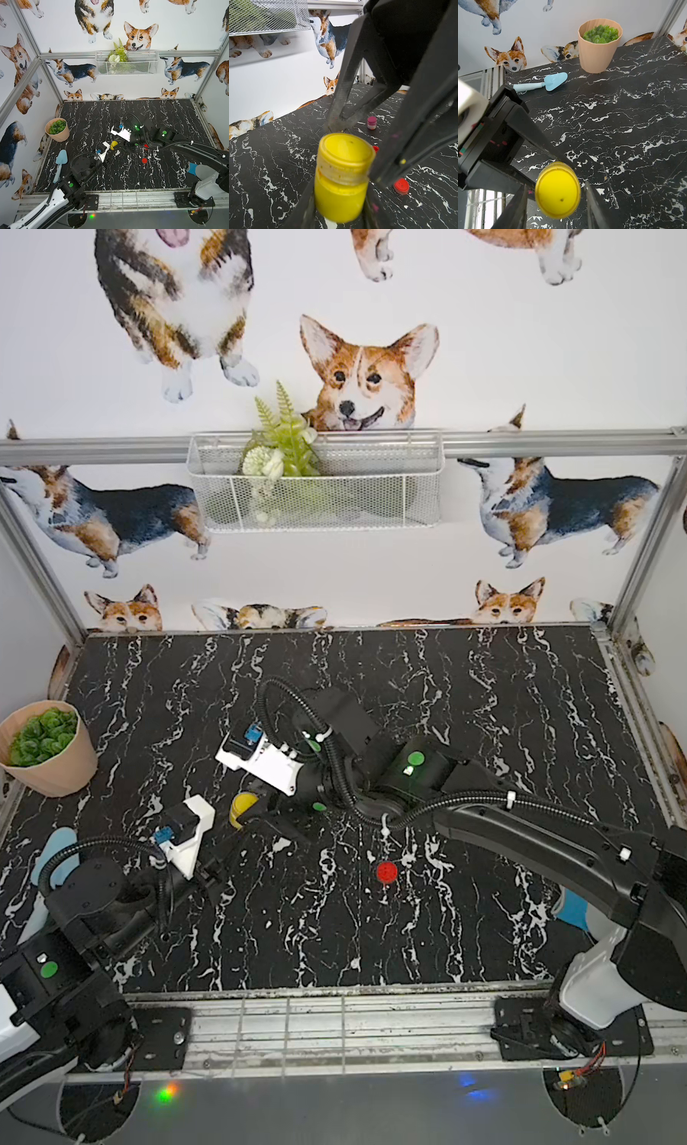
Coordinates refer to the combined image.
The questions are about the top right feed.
The forward distance from the fingertips along the tool axis to the green succulent seen at column 600, row 34 is 15.6 inches.
The forward distance from the fingertips along the tool axis to the peach ribbed pot seen at column 599, row 60 is 15.5 inches.
The side of the gripper that the green succulent seen at column 600, row 34 is on is the right.
Pointing the fingers straight at the peach ribbed pot seen at column 599, row 60 calls for a shift of 5.3 inches right and 2.1 inches up.
